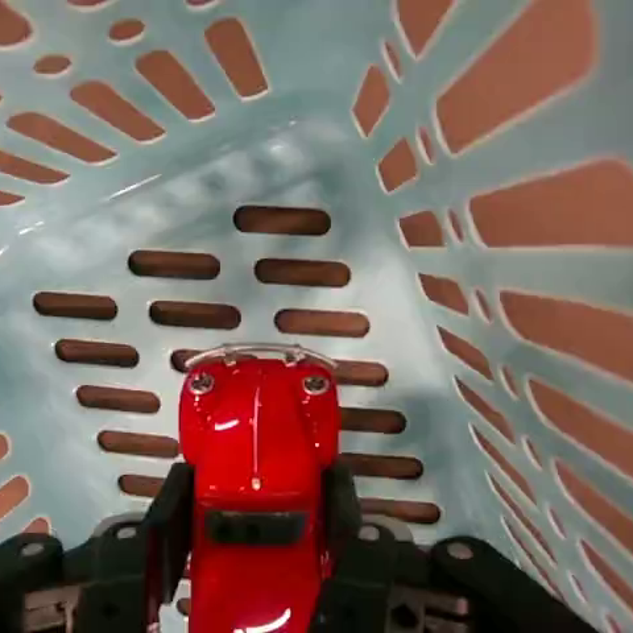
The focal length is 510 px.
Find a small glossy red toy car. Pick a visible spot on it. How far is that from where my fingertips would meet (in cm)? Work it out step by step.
Where the fingertips would meet: pixel (264, 489), depth ≈ 15.6 cm
Small glossy red toy car: pixel (257, 416), depth ≈ 13.3 cm
Forward = object depth - fingertip depth = 13.3 - 15.6 = -2.3 cm
Right of the fingertips ≈ 0.0 cm
Down from the fingertips ≈ -2.7 cm
Total distance = √(forward² + right² + down²) = √((-2.3)² + 0.0² + (-2.7)²) = 3.5 cm
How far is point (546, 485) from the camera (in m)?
0.127
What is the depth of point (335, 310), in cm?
20.5
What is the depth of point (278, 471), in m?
0.127
